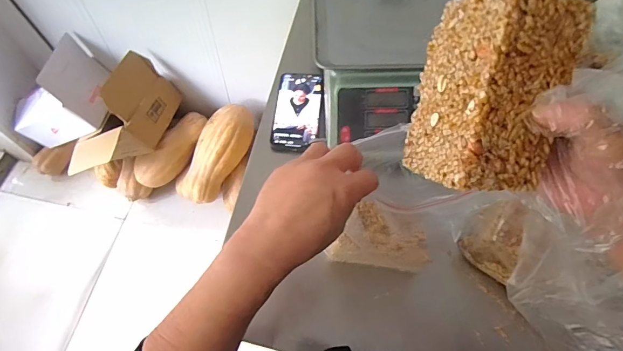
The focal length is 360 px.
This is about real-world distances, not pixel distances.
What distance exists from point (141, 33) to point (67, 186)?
28.71 inches

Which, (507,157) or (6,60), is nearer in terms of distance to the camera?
(507,157)

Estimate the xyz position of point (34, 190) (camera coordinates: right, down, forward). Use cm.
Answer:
(-114.8, 6.2, 138.5)

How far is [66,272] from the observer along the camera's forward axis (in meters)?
1.225

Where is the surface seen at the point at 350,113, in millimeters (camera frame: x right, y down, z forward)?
(56, -93, 551)

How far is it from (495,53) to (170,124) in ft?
3.920

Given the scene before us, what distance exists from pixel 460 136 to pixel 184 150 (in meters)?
1.155

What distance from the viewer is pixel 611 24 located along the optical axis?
0.617m

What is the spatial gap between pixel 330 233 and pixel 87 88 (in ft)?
4.206

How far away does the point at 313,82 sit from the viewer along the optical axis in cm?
66.2

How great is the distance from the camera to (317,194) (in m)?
0.260

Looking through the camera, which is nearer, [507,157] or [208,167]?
[507,157]

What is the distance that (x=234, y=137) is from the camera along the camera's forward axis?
4.004 feet

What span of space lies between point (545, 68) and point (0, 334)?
5.304ft

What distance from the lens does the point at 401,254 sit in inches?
18.23

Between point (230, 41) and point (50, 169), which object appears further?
point (50, 169)

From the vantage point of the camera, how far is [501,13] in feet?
0.698

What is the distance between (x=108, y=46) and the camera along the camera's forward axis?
1149 millimetres

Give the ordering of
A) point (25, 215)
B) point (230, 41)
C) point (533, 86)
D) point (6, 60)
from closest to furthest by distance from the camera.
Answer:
point (533, 86) → point (230, 41) → point (6, 60) → point (25, 215)

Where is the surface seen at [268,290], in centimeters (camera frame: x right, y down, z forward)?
(-3.1, 8.0, 25.3)

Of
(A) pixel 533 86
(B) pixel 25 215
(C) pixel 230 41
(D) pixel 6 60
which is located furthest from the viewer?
(B) pixel 25 215

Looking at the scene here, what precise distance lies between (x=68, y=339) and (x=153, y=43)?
104.7 cm

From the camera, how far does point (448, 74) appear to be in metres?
0.248
